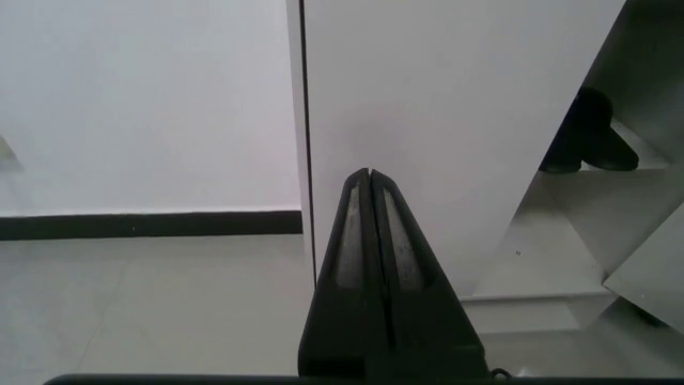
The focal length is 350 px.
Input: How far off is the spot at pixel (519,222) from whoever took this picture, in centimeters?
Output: Around 66.5 centimeters.
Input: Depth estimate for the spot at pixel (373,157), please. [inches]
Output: Around 13.1 inches.
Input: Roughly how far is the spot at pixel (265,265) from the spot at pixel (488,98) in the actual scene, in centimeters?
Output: Around 59.6 centimeters.
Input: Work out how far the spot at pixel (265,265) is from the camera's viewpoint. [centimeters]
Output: Around 76.4 centimeters.
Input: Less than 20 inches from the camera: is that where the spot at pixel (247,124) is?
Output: No.
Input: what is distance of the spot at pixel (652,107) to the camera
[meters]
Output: Around 0.503 meters.
